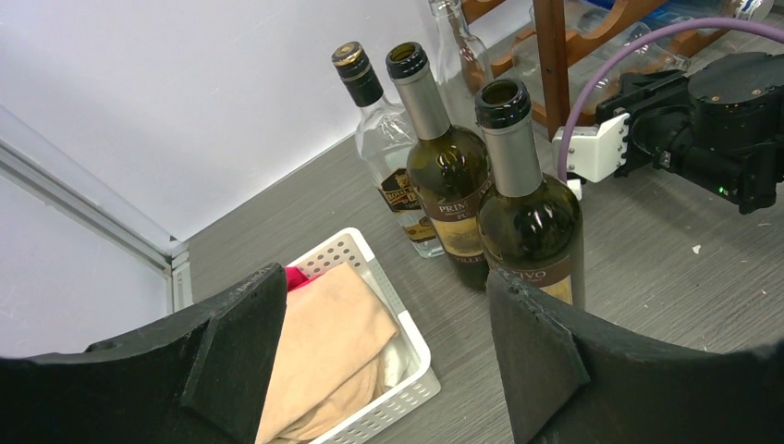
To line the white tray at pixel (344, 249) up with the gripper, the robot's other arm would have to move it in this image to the right.
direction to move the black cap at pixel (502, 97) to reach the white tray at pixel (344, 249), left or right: left
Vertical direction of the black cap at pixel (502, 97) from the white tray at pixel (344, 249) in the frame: up
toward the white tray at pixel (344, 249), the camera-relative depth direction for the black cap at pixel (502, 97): farther
